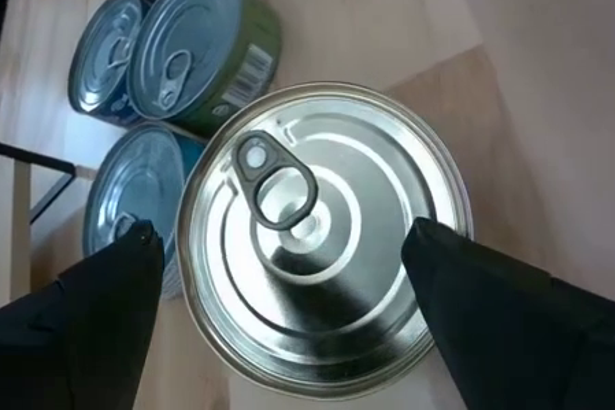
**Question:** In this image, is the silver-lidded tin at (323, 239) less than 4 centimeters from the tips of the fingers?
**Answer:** yes

